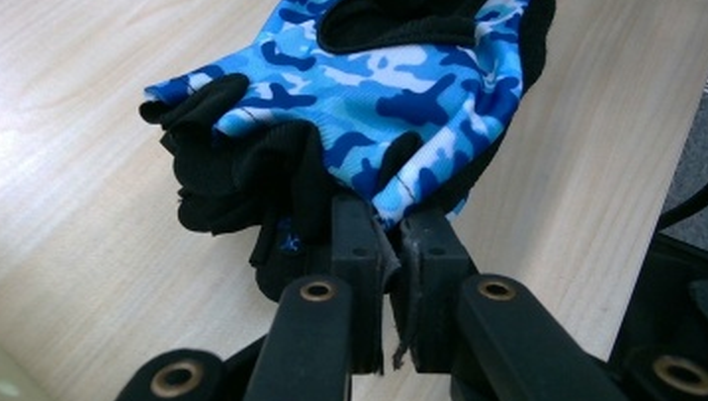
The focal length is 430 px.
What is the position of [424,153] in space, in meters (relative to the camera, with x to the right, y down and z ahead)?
(0.014, -0.009, 0.086)

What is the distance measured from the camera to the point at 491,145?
9.0cm

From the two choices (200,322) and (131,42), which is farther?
(131,42)

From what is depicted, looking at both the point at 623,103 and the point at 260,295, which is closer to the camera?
the point at 260,295

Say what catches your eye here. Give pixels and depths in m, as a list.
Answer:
- glove [372, 93]: 0.086 m

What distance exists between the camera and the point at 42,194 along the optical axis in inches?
6.80

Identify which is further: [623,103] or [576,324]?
[623,103]

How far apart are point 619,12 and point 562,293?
5.96 inches

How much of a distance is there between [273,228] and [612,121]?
151mm

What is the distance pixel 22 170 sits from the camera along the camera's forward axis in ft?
0.588

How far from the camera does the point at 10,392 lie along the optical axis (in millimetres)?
118

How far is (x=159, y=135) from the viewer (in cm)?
18.5

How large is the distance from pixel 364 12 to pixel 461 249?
0.067 metres

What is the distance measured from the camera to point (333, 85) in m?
0.089

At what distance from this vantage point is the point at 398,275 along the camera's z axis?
84mm

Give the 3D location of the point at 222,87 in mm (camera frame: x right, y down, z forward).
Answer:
(-28, -24, 90)

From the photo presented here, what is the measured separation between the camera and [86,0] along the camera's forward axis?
0.776ft

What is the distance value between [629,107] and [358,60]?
0.144m
